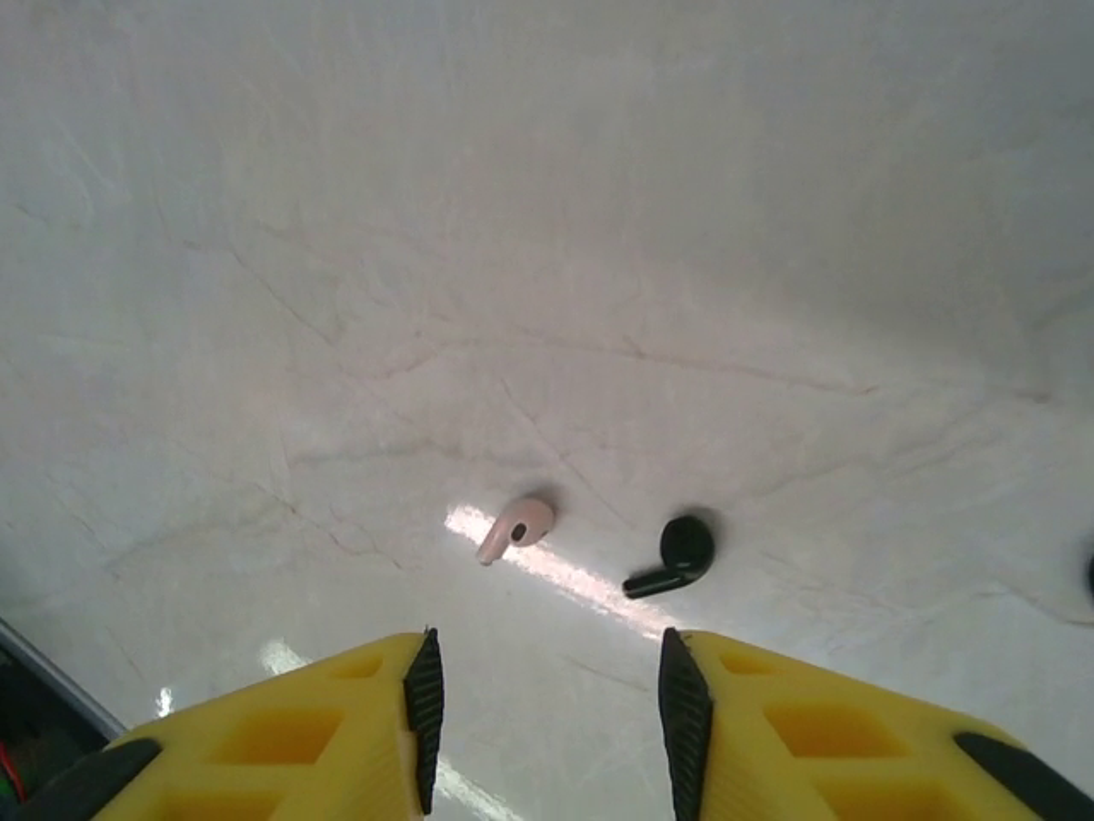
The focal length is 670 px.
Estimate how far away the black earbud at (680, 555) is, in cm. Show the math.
True size ≈ 2.6 cm
Endpoints: (653, 594), (705, 521)
Size in pixels = sqrt((705 - 653)^2 + (594 - 521)^2) = 90 px
Distance from the camera = focal length * true size / size in pixels = 670 * 2.6 / 90 = 19.4 cm
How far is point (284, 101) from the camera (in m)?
0.237
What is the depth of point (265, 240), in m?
0.247
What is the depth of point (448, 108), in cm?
21.0
